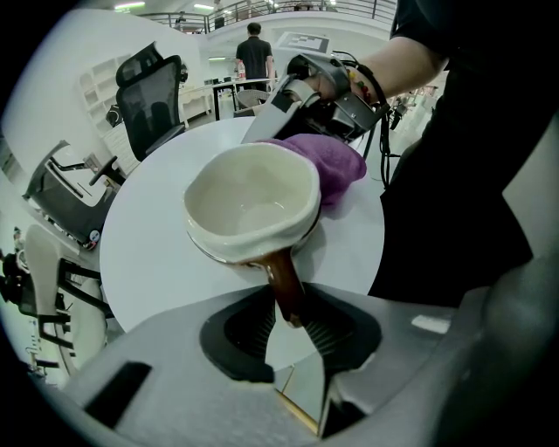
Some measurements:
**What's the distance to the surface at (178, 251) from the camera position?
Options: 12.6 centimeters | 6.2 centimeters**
12.6 centimeters

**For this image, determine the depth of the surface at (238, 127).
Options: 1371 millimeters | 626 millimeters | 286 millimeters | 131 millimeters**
286 millimeters

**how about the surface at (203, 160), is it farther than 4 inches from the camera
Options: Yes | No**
Yes

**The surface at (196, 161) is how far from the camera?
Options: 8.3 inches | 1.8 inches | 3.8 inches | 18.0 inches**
8.3 inches

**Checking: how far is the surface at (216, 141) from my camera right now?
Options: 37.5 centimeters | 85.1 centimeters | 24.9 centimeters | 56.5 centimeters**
24.9 centimeters

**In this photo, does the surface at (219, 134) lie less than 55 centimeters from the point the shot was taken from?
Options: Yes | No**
Yes

